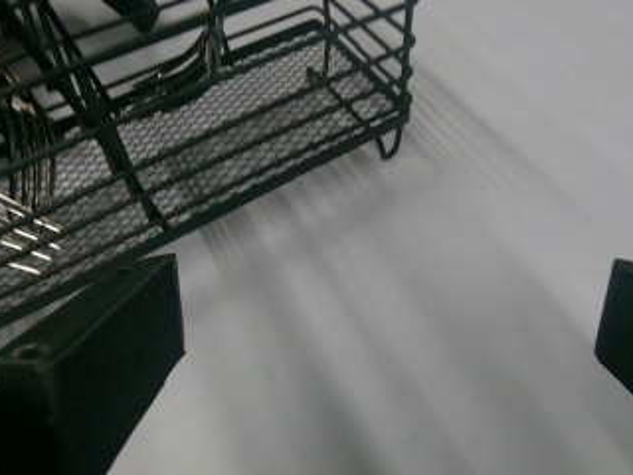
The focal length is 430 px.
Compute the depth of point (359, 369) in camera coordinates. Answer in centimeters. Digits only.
15.2
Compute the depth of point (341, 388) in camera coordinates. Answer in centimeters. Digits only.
14.9
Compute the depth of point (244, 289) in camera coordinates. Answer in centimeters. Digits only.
17.3
